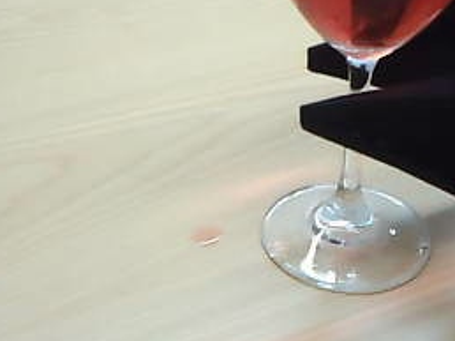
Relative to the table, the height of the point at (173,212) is zero centimetres.
